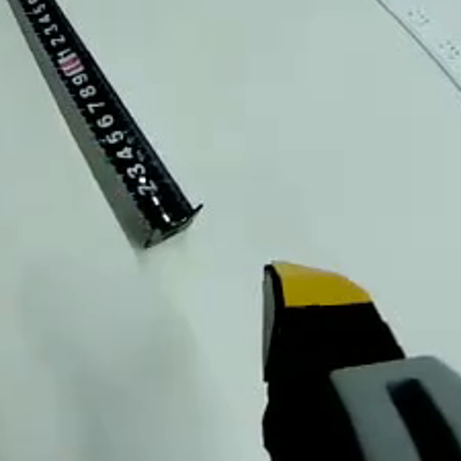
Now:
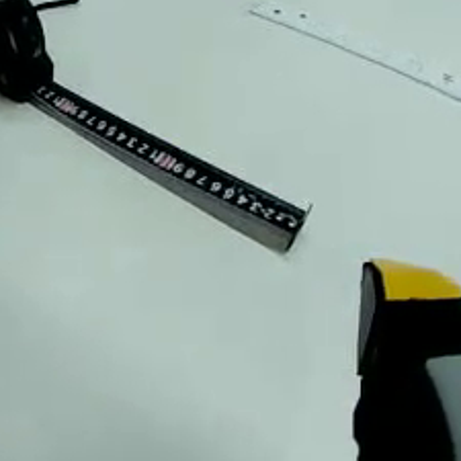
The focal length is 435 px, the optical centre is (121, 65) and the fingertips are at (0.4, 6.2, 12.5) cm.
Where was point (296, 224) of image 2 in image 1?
[174, 221]
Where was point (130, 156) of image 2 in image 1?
[38, 46]
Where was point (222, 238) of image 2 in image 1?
[87, 193]
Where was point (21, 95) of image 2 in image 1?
out of view
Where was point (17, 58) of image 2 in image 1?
out of view
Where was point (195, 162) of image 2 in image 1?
[100, 81]
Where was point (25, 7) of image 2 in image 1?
out of view
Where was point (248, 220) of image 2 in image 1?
[117, 188]
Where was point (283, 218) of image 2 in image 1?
[160, 205]
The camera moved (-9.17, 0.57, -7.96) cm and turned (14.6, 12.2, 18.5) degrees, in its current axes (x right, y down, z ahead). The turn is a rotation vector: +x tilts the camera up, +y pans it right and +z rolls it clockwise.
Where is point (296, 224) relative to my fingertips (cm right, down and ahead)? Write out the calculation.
Same point in image 1: (174, 221)
Lens distortion: too large to triangulate
Depth ≈ 23.3 cm
Right of the camera ≈ 10.5 cm
Down from the camera ≈ 9.5 cm
Offset = (right, down, depth) − fingertips = (10.5, 9.5, 23.3) − (0.4, 6.2, 12.5) = (10.1, 3.3, 10.8) cm
Is that point where the fingertips would close? no
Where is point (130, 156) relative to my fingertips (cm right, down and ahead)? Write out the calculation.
Same point in image 1: (38, 46)
Lens distortion: small
Without the rotation = (38, 46) rotated by (-14.6, -12.2, -18.5) degrees = (-50, 206)
Shift in x = -50 − 130 = -180 px
Pixels from centre = -50 − 121 = -171 px
Depth = (focal length × move right − pixels from centre × move ahead) / shift = (435 × (-9.17) − (-171) × (-7.96)) / (-180) = (-3988.95 − 1361.16) / (-180) = -5350.11 / (-180) = 29.7 cm
Right of the camera = (x − centre x) × depth / focal length = (130 − 121) × 29.7 / 435 = 0.6 cm
Down from the camera = (y − centre y) × depth / focal length = (156 − 65) × 29.7 / 435 = 6.2 cm
Offset = (right, down, depth) − fingertips = (0.6, 6.2, 29.7) − (0.4, 6.2, 12.5) = (0.2, 0.0, 17.2) cm
Is that point where the fingertips would close? no
